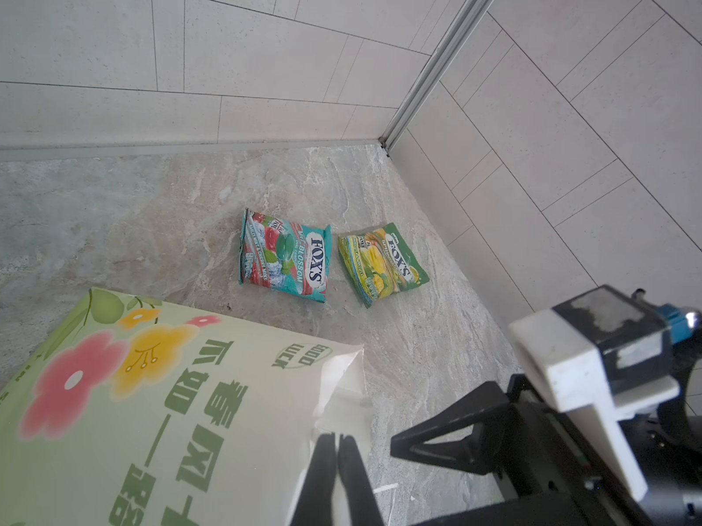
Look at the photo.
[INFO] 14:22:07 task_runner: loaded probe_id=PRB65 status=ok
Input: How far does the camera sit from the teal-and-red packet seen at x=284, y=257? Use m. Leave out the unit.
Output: 0.472
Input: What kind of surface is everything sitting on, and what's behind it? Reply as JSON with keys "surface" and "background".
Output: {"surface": "grey-beige marbled stone-look surface", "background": "pale panels with dark lines"}
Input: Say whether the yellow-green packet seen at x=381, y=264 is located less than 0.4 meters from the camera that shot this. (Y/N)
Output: N
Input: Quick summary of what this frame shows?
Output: A wrist-camera view of two Fox's candy packets on a marbled surface, with a floral paper bag at the lower left and black gripper parts at the bottom and right.
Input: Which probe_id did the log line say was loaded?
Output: The loaded probe_id was PRB65.
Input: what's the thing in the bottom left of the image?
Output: pale green floral paper bag
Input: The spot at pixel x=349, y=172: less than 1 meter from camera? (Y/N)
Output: Y
